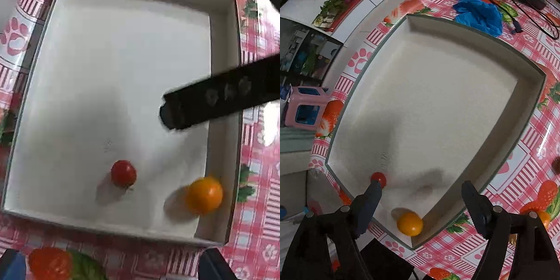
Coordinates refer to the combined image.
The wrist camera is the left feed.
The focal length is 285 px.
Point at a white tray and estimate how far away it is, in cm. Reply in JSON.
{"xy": [235, 48], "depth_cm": 26.5}
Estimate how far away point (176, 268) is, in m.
0.27
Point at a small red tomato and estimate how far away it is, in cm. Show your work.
Location: (122, 173)
Opposite edges: (112, 164), (133, 185)
Size in pixels = √((133 - 112)² + (185 - 164)²) = 30 px
True size ≈ 2.6 cm
Distance = focal length · true size / size in pixels = 285 · 2.6 / 30 = 24.7 cm
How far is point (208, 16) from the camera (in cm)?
29.5
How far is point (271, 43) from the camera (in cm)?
29.4
